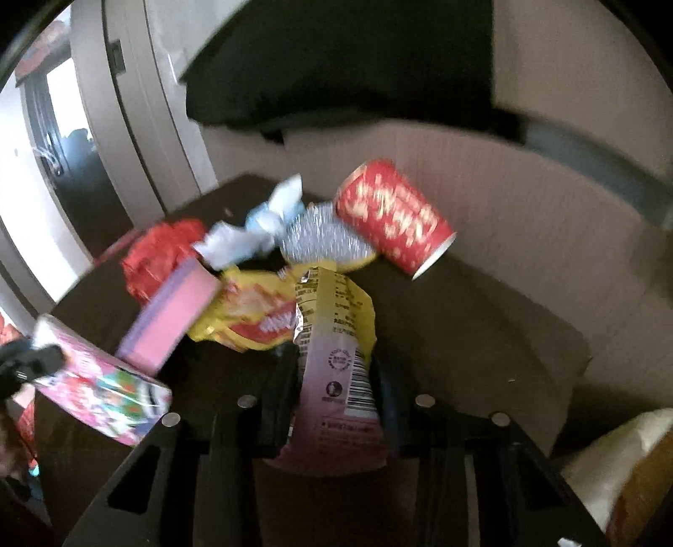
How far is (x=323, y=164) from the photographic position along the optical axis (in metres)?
0.29

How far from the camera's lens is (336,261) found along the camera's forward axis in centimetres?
21.6

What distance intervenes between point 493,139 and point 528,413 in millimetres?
180

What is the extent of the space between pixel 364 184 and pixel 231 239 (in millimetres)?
113

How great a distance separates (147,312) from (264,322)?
0.284 feet

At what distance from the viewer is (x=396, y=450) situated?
0.06 m

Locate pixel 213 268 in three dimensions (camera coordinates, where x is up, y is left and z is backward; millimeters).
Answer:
(14, 102, -199)

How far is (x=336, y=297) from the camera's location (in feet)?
0.38

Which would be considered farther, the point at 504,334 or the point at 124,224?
the point at 124,224

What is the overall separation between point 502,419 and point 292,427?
0.235ft

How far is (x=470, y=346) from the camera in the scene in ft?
0.51

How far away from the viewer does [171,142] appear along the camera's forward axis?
22.38 inches

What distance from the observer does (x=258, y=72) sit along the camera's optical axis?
8.62 inches

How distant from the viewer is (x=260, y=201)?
0.35 metres

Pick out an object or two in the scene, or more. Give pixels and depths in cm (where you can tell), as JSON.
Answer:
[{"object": "yellow-and-pink snack wrapper", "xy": [337, 333], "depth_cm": 10.2}, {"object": "pale bag", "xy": [623, 463]}]

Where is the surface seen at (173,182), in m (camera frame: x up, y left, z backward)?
(0.323, 0.509, -0.655)

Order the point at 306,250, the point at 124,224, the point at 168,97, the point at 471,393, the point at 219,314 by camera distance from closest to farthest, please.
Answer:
the point at 471,393 < the point at 219,314 < the point at 306,250 < the point at 168,97 < the point at 124,224

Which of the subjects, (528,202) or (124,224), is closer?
(528,202)
